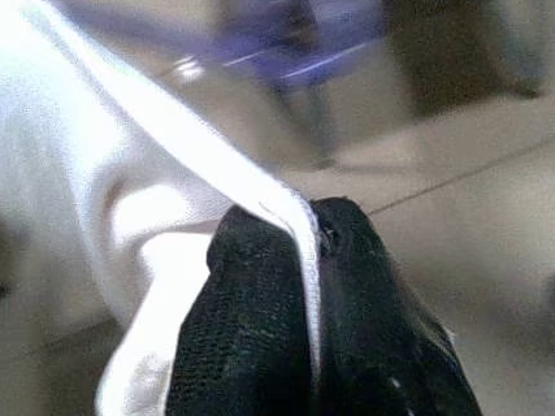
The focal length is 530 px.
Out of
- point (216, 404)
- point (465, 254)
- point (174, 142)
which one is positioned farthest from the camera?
point (465, 254)

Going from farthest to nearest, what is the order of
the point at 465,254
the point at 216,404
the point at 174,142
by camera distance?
1. the point at 465,254
2. the point at 174,142
3. the point at 216,404

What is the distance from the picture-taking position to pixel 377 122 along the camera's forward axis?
988 millimetres

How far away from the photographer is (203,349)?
0.201 ft

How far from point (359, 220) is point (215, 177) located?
0.075 feet

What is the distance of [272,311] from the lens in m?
0.064

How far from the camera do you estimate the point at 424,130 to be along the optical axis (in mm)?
948

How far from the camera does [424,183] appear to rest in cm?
91.7

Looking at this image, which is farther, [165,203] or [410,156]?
[410,156]

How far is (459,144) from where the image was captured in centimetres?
91.8

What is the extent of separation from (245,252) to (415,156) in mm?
906

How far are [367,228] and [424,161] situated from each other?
888 millimetres

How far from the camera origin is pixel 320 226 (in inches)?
2.93

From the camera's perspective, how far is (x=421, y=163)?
0.930m

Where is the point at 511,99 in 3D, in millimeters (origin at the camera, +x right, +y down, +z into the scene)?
(399, -185, 913)

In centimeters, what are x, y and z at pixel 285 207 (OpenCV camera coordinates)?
(0.1, 0.0, 7.4)

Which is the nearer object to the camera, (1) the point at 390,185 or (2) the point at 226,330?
(2) the point at 226,330

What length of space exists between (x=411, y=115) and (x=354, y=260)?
0.942m

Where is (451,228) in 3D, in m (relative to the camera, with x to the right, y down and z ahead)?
(0.283, 0.034, 0.880)

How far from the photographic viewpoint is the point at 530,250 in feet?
2.739

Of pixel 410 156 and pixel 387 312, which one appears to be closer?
pixel 387 312

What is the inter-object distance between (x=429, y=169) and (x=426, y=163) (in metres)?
0.013

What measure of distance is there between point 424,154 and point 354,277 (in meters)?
0.906
